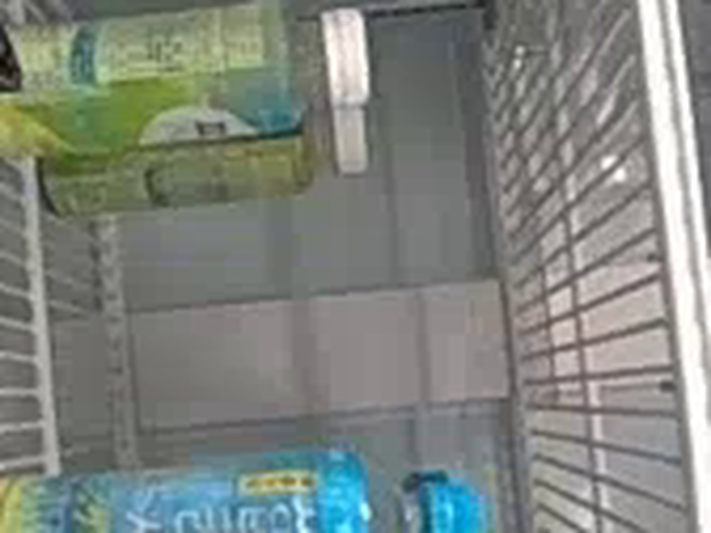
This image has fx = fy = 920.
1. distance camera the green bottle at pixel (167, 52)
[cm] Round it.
The camera is 38 cm from the green bottle at pixel (167, 52).
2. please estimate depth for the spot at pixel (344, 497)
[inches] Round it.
Roughly 13 in from the viewpoint.
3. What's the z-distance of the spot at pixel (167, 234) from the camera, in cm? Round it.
The camera is 67 cm from the spot at pixel (167, 234).
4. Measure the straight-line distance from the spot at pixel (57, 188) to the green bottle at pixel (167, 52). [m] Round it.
Just about 0.15 m.
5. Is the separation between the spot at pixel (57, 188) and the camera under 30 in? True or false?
true
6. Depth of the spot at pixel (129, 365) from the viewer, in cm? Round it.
The depth is 64 cm.
